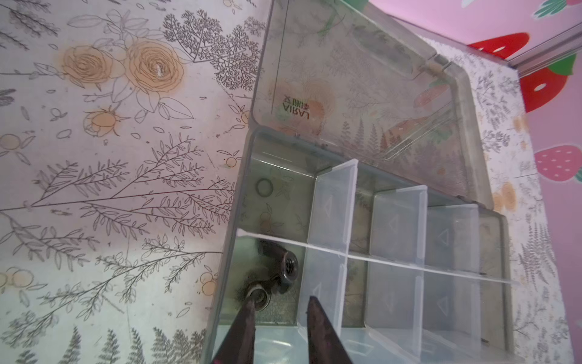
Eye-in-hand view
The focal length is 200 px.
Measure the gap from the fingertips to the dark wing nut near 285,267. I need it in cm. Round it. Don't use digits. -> six centimetres
